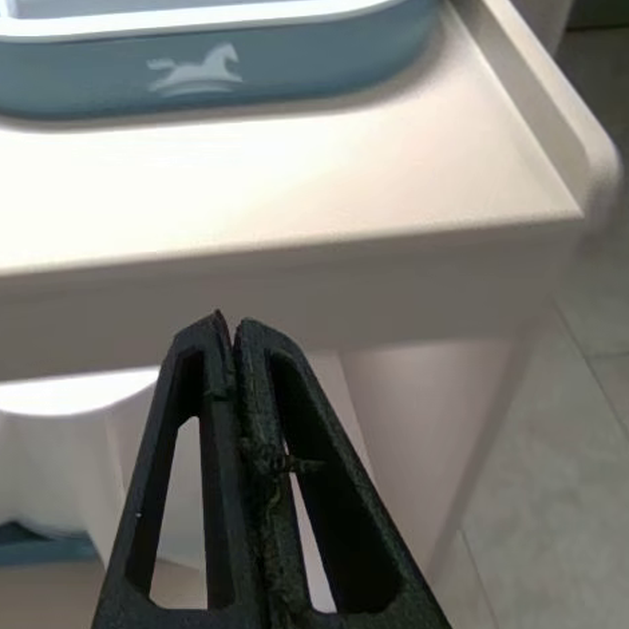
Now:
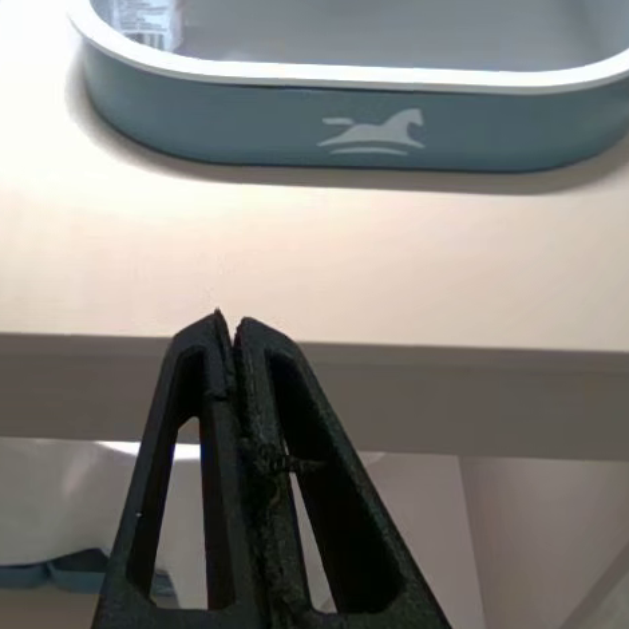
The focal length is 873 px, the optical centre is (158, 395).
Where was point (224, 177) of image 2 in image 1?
[69, 128]
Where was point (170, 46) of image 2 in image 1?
[6, 15]
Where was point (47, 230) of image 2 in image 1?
out of view
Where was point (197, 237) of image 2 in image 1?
[49, 182]
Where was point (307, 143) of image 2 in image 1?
[139, 88]
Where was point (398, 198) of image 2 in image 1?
[227, 128]
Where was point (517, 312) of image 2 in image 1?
[337, 209]
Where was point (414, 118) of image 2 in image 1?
[228, 54]
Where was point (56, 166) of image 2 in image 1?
out of view
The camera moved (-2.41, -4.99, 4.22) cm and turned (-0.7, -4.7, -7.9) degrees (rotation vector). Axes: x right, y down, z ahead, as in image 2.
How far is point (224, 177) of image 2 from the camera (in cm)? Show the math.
In image 1: (69, 128)
Lens distortion: small
Without the rotation = (69, 128) rotated by (0.7, 4.7, 7.9) degrees = (179, 112)
Parallax in y = 112 - 177 = -65 px
Pixels from centre = 112 - 395 = -283 px
Depth = (focal length · move down - pixels from centre · move ahead) / parallax = (873 · (-4.99) - (-283) · 4.22) / (-65) = (-4356.27 - (-1194.26)) / (-65) = -3162.01 / (-65) = 48.6 cm
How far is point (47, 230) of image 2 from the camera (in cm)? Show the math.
In image 1: out of view, so can't triangulate
Depth by eye ≈ 46.3 cm
